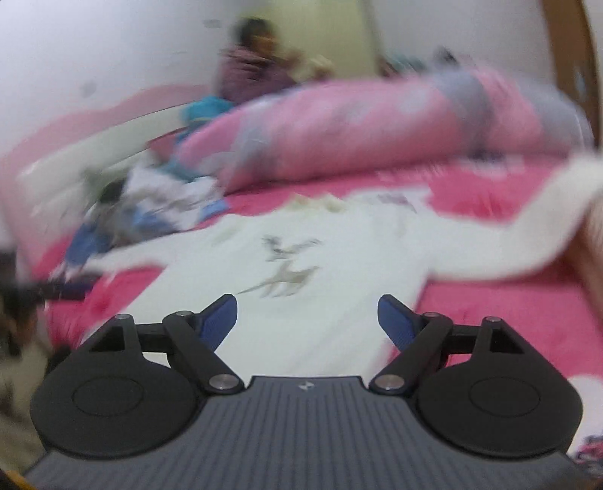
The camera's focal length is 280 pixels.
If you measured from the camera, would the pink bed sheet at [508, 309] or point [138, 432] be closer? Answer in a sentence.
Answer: The nearer one is point [138, 432].
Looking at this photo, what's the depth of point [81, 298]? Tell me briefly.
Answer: Roughly 0.480m.
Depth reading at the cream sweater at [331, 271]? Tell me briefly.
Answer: Somewhere near 0.387m.
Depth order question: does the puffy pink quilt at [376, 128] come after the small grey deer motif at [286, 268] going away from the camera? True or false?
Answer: True
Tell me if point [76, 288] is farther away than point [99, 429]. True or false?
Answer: True
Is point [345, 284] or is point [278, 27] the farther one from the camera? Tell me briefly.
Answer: Point [278, 27].
